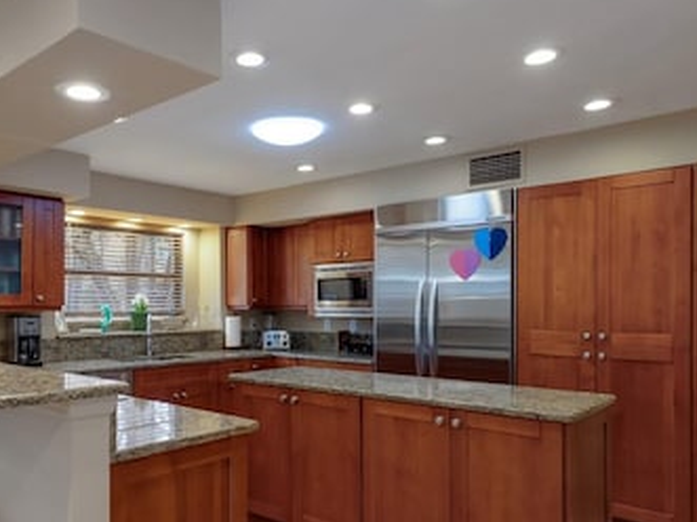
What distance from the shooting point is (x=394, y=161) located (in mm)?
4637

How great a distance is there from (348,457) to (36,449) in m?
1.67

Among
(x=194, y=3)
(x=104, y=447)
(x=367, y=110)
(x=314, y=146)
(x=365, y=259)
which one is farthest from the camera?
(x=365, y=259)

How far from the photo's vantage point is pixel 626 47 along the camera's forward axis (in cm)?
276

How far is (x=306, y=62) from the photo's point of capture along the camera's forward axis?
266 centimetres

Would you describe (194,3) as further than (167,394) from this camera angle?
No

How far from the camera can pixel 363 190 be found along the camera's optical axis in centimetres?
501

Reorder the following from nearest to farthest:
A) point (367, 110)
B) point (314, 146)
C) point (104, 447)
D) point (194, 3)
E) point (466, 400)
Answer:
1. point (104, 447)
2. point (194, 3)
3. point (466, 400)
4. point (367, 110)
5. point (314, 146)

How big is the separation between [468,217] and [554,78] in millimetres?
1439

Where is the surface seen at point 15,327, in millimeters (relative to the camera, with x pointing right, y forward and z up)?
(-2396, 3834, -474)

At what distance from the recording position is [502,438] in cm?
251

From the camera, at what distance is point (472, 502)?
2568 mm

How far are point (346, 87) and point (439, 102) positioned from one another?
589 millimetres

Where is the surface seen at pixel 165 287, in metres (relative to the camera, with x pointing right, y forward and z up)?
(-1.83, 5.53, -0.26)

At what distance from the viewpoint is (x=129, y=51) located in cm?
171

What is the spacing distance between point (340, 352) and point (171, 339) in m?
1.59

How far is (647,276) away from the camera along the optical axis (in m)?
3.71

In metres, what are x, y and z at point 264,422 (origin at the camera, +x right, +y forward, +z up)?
(-0.49, 3.21, -0.92)

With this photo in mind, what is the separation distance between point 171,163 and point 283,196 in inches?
53.6

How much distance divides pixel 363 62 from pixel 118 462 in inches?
78.2

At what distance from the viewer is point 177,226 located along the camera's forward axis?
5554 millimetres

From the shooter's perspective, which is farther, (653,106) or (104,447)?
(653,106)

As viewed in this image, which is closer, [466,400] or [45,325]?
[466,400]
